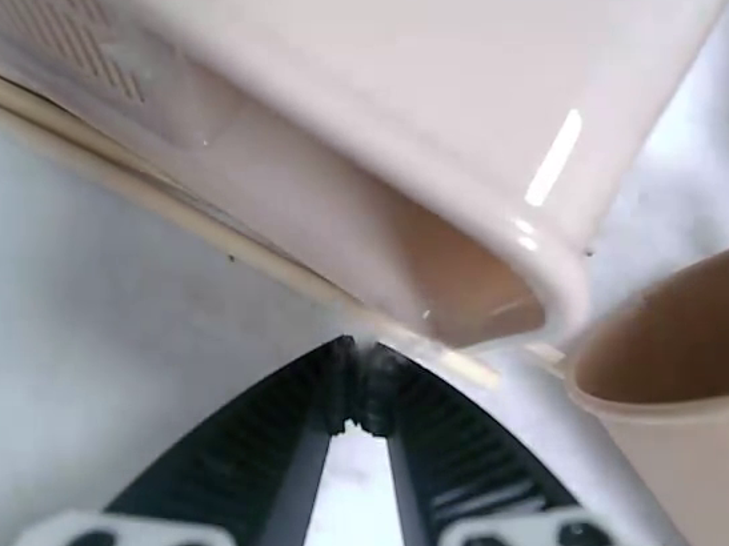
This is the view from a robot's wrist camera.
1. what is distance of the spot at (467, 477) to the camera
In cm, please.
9.3 centimetres.
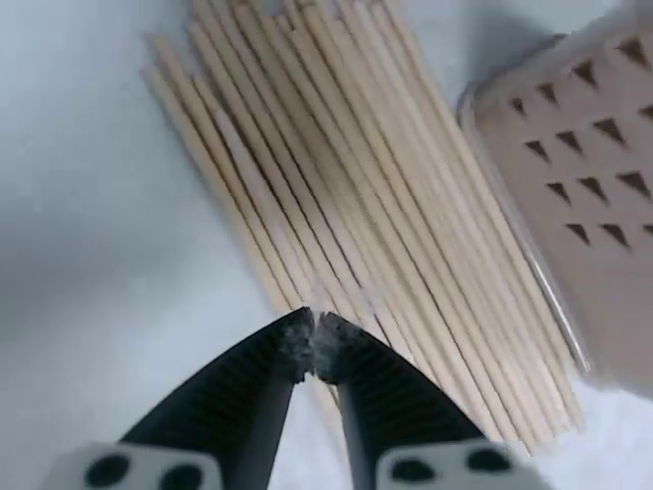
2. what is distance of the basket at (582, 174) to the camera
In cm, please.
15.3 centimetres.
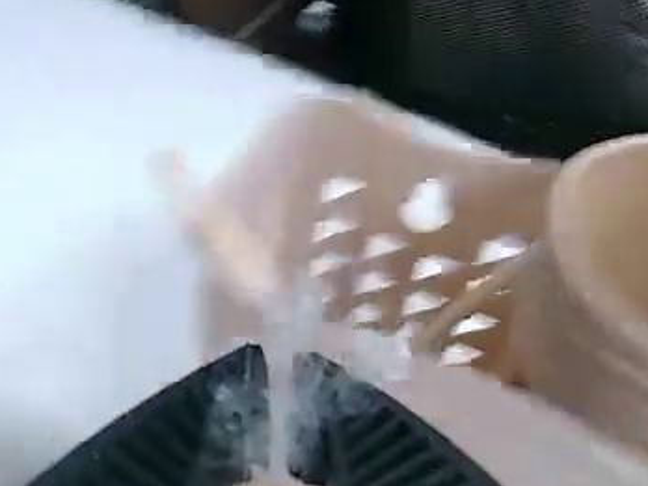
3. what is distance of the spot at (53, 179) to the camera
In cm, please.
40.0 centimetres.
